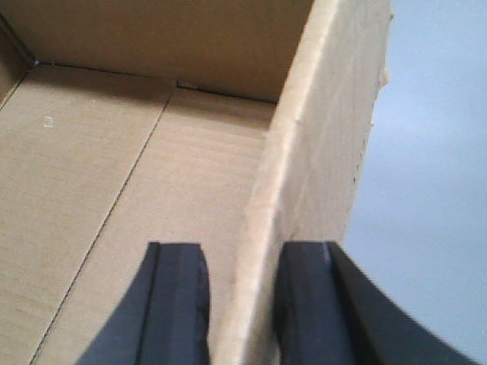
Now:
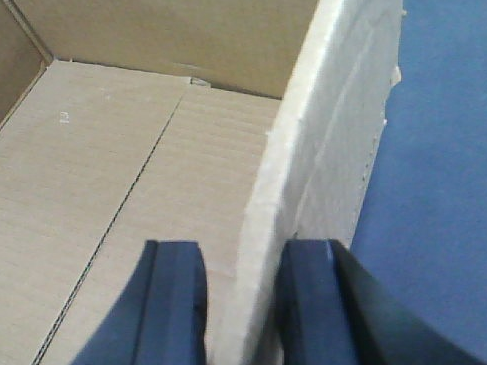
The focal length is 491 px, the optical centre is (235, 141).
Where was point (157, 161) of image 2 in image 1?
[148, 166]
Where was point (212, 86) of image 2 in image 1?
[198, 89]
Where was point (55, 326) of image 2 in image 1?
[46, 336]
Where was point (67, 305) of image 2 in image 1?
[58, 313]
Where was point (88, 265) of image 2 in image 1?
[78, 272]
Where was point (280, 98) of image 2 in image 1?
[269, 100]
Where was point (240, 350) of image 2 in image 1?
moved
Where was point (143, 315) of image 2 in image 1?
on the gripper
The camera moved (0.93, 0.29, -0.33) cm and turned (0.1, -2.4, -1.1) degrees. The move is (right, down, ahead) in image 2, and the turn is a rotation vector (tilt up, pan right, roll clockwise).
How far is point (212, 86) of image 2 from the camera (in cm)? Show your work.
Same point in image 1: (198, 89)
Lens distortion: small
Corrected for the turn = (198, 89) rotated by (-0.1, 2.4, 1.1) degrees = (220, 89)
Shift in x = 220 − 212 = 8 px, too small to triangulate
Estimated depth ≈ 37.2 cm
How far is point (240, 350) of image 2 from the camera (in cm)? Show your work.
Same point in image 1: it moved, so can't triangulate
Estimated depth ≈ 8.1 cm
